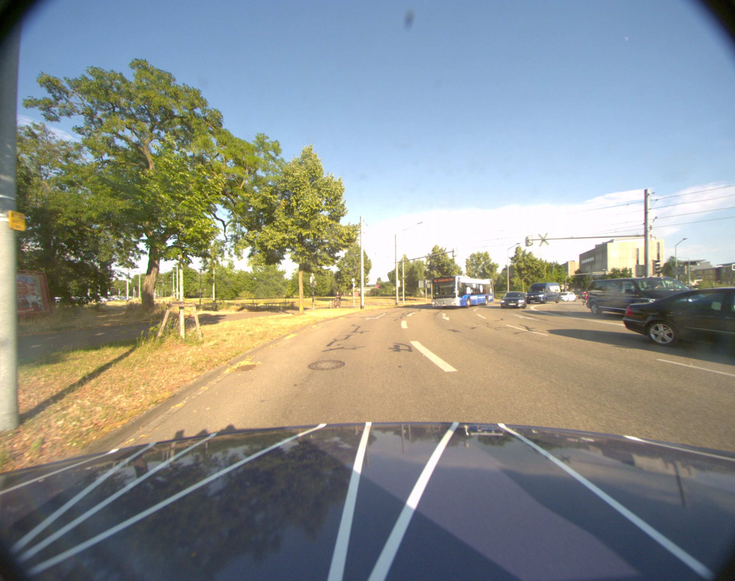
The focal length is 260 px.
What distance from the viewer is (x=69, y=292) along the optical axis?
1922 cm

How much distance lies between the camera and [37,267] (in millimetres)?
17808

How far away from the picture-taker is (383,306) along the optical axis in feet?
109

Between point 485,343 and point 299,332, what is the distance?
23.1ft

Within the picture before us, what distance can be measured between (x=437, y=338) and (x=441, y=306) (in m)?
14.8

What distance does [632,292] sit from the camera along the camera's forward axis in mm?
13669

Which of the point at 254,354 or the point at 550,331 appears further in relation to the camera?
the point at 550,331

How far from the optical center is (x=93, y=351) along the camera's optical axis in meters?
7.06

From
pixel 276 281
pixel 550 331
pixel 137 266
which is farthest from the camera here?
pixel 276 281

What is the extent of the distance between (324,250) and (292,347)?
38.2 feet

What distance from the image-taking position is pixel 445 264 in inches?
1547

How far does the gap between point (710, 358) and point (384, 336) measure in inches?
324

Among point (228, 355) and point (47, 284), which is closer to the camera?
point (228, 355)

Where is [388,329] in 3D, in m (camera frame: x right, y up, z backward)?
(0.91, -1.65, -11.79)

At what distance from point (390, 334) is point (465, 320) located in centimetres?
663

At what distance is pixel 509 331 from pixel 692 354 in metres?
4.78

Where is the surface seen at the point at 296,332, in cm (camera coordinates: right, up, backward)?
(-297, -160, -1054)

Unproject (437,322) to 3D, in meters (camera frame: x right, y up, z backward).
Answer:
(3.84, -1.61, -14.47)

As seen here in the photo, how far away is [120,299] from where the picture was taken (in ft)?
174

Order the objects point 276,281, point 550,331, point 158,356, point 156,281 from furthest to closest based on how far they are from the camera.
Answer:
point 276,281 > point 156,281 > point 550,331 > point 158,356

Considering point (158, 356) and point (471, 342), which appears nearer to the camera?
point (158, 356)

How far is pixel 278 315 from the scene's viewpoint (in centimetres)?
1930

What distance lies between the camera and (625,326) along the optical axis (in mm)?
7138
